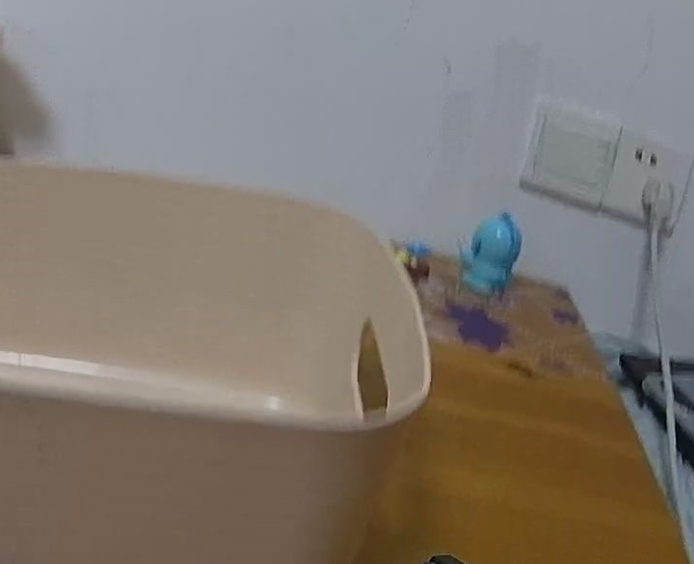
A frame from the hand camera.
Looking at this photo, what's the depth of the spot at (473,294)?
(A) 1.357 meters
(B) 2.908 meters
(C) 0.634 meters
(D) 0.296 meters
C
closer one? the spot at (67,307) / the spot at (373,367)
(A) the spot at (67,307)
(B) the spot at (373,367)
B
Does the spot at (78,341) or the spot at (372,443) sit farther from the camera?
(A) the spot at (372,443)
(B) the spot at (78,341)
B
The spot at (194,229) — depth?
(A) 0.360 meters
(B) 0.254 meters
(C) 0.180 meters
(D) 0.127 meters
A
